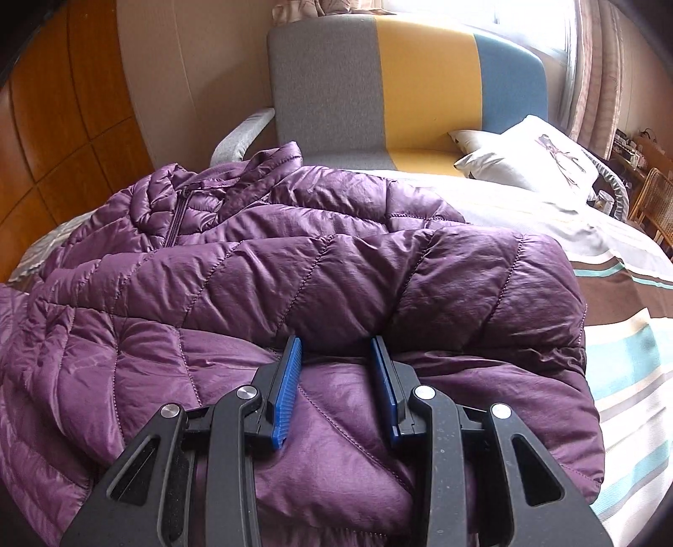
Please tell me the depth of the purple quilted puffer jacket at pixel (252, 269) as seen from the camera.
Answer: Around 12.6 cm
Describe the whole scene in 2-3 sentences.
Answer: A gripper with two black, blue-padded jaws is at a purple quilted jacket spread on a bed with striped bedding. Behind it is a seat or headboard with grey, yellow and blue panels, with white pillows to the right. There's wood panelling on the left, and a bright window with curtains at the back right.
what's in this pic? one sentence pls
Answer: A purple quilted jacket lies on a bed in front of two black gripper jaws with blue pads, with a grey, yellow and blue backrest behind it.
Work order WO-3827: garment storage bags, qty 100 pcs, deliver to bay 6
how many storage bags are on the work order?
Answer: 100 pcs
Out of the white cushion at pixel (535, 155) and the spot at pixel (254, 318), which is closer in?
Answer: The spot at pixel (254, 318)
